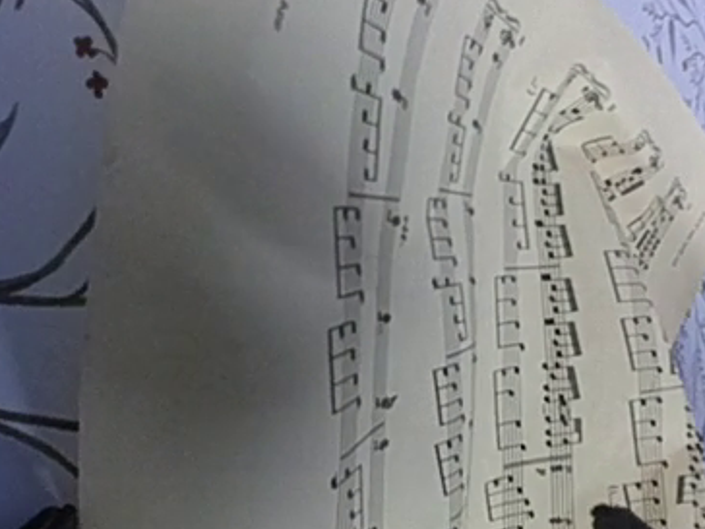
**Question:** Depth to the sheet at pixel column 456, row 342, please. Use cm.
**Answer:** 16.6cm

**Question:** Could you check which is nearer to the camera, the spot at pixel column 181, row 70 or the spot at pixel column 489, row 460?
**Answer:** The spot at pixel column 181, row 70

**Question:** Which of the spot at pixel column 246, row 219 and the spot at pixel column 490, row 134 is at the greater distance from the camera?
**Answer:** The spot at pixel column 490, row 134

**Question:** The spot at pixel column 61, row 305: less than 20cm from camera?
**Answer:** Yes

**Question:** From the camera, how far is the spot at pixel column 297, row 415, in cm?
**Answer:** 12.8cm

